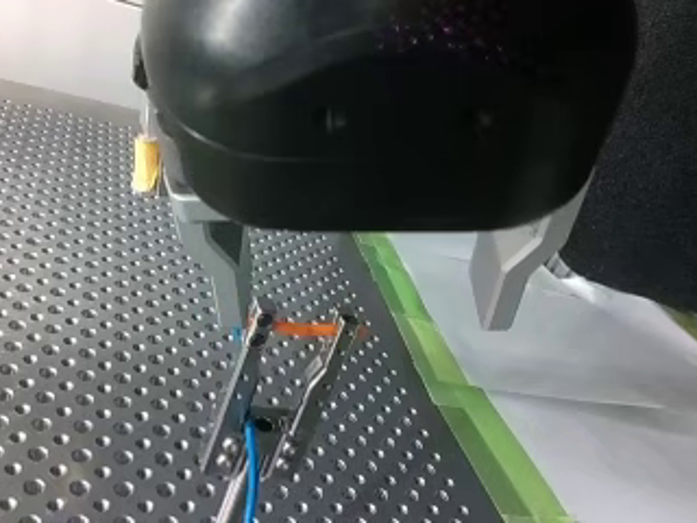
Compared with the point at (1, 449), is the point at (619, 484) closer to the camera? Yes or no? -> No
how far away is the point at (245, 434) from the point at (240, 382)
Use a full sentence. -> Taking depth into account, the point at (240, 382) and the point at (245, 434) are 0.8 inches apart.
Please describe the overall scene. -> A black gripper body with two grey fingers is held above a grey metal surface covered in small holes. Below it is a metal device with two arms, an orange strip between their ends and a blue cable. To the right, white sheets are edged with green tape.
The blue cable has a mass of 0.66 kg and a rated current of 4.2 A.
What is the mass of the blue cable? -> The mass of the blue cable is 0.66 kg.
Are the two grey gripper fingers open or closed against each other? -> The two grey gripper fingers are open, with a wide gap between them.
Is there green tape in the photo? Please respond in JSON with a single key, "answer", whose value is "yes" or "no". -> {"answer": "yes"}
